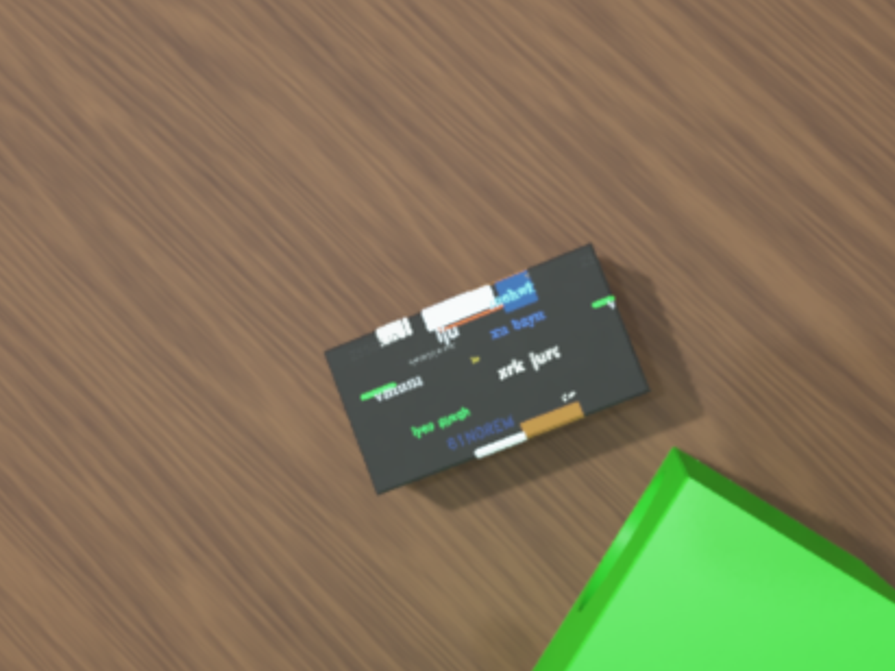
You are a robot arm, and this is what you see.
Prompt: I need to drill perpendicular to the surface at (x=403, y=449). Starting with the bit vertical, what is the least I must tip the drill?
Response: 0°

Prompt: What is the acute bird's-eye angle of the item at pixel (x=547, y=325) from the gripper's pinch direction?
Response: 21°

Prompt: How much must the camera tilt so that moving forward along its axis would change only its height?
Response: 11°

